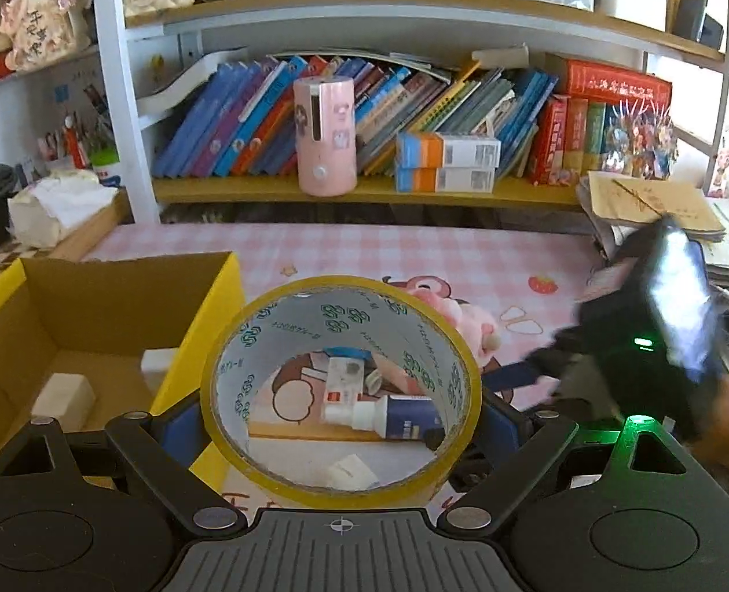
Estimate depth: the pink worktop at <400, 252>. 54.9 centimetres
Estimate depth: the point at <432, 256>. 53.8 centimetres
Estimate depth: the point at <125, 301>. 33.9 centimetres
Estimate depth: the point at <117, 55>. 47.2 centimetres
